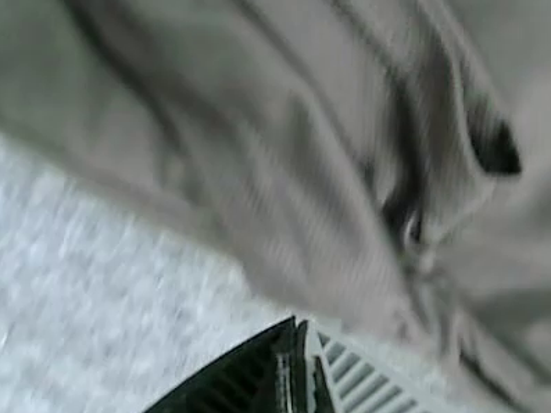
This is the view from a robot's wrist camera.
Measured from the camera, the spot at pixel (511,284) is 17.9 centimeters away.
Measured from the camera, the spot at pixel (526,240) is 17.3 centimeters away.
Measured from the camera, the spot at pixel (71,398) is 20.8 centimeters away.
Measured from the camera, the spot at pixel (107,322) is 19.8 centimeters away.
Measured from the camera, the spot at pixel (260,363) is 11.5 centimeters away.
